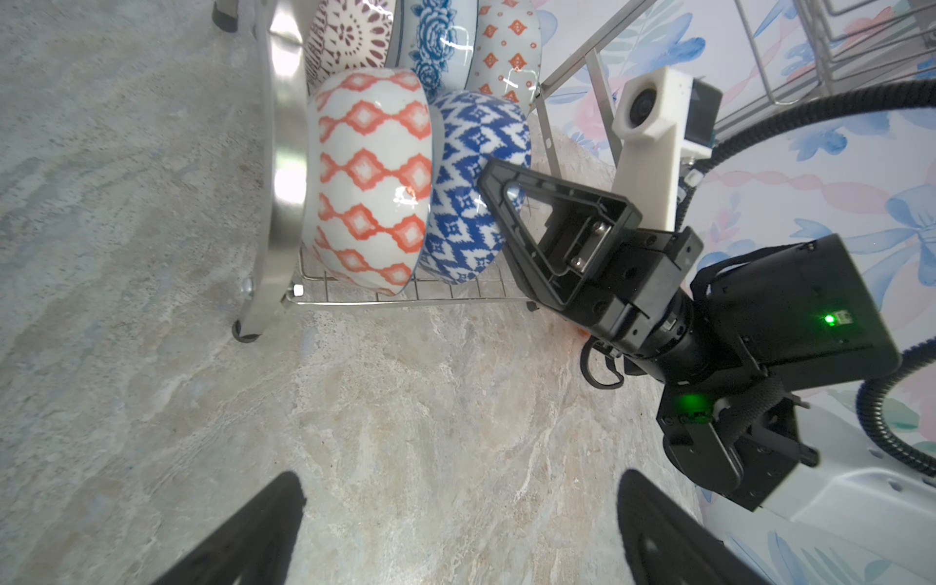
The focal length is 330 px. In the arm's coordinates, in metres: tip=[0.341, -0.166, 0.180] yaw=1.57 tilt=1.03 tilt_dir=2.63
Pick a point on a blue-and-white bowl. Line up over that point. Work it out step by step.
Blue-and-white bowl: pixel (485, 128)
Where the gripper would land: (301, 458)
Gap right in the image ≈ 0.025 m
Gap up in the image ≈ 0.152 m
Image right, in the arm's axes = (cos(yaw), sin(yaw)) = (cos(1.57), sin(1.57)) = (0.001, 1.000)
Image up, in the arm's axes = (-sin(yaw), cos(yaw)) = (-1.000, 0.001)
Move = gap right · image right + gap up · image up = 0.025 · (0.001, 1.000) + 0.152 · (-1.000, 0.001) = (-0.152, 0.025) m
Goal = tip + move = (0.341, -0.166) + (-0.152, 0.025) = (0.189, -0.141) m
Distance to move = √((-0.152)² + 0.025²) = 0.154 m
Lined up before moving (within 0.02 m)? 0.154 ≥ 0.02, so no
